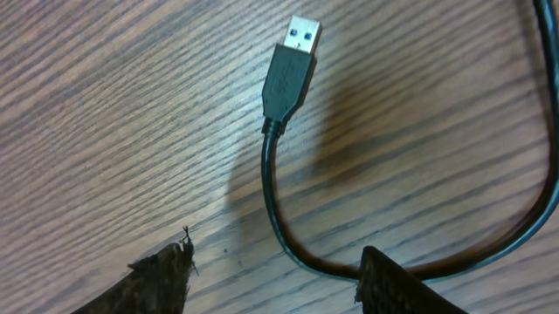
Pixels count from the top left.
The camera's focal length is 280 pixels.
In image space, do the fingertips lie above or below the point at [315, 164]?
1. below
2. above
1. below

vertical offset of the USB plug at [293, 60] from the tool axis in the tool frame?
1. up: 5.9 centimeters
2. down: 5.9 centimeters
1. up: 5.9 centimeters

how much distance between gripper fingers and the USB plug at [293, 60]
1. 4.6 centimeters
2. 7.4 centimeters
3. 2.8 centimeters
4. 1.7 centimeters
2. 7.4 centimeters

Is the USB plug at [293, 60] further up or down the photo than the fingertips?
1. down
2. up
2. up

